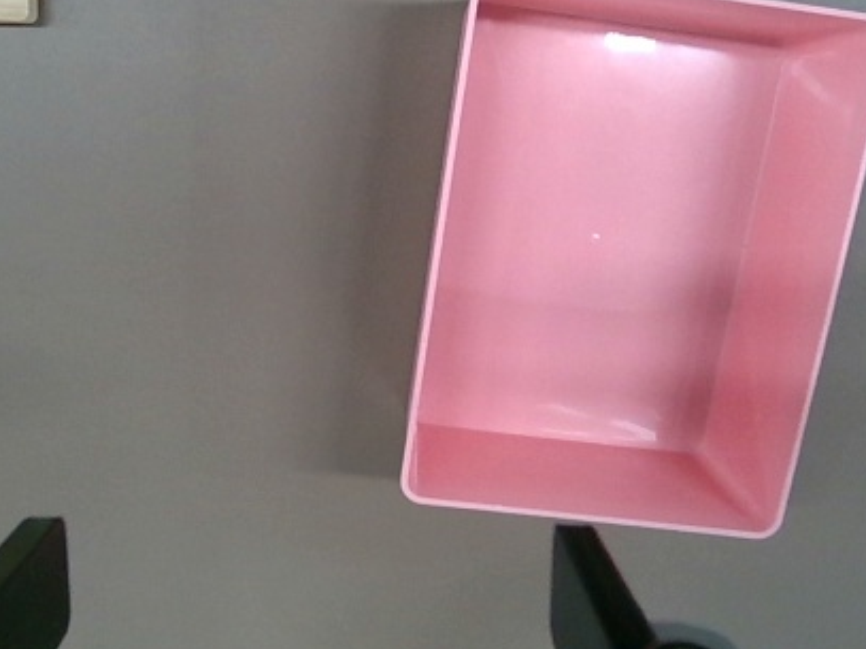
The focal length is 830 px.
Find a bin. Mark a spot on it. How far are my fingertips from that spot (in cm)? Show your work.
Where the fingertips would meet: pixel (317, 539), depth ≈ 16.4 cm
Bin: pixel (630, 267), depth ≈ 58.2 cm
Forward = object depth - fingertip depth = 58.2 - 16.4 = 41.8 cm
Right of the fingertips ≈ 19.4 cm
Down from the fingertips ≈ -4.0 cm
Total distance = √(forward² + right² + down²) = √(41.8² + 19.4² + (-4.0)²) = 46.3 cm
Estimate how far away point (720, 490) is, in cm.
55.7
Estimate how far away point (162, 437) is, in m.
0.599
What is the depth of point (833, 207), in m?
0.493
